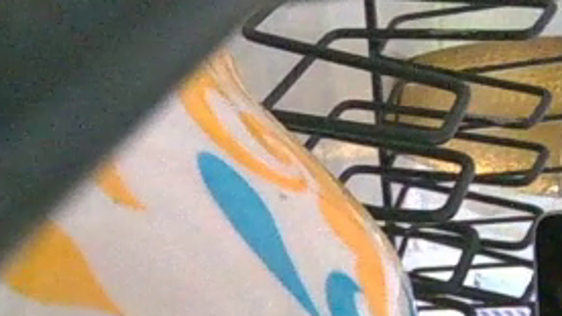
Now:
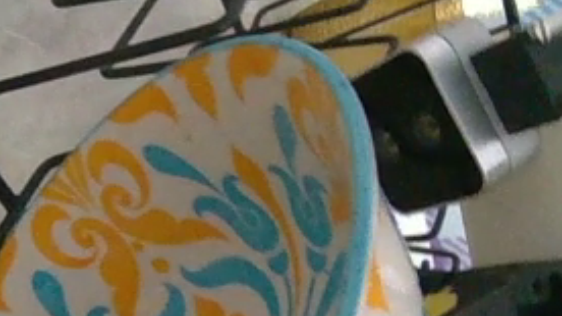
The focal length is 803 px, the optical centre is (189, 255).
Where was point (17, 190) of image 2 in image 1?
hidden
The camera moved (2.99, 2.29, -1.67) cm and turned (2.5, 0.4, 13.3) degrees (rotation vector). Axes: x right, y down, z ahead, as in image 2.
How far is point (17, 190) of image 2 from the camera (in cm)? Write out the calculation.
Same point in image 1: hidden, so can't triangulate
Estimated depth ≈ 23.0 cm
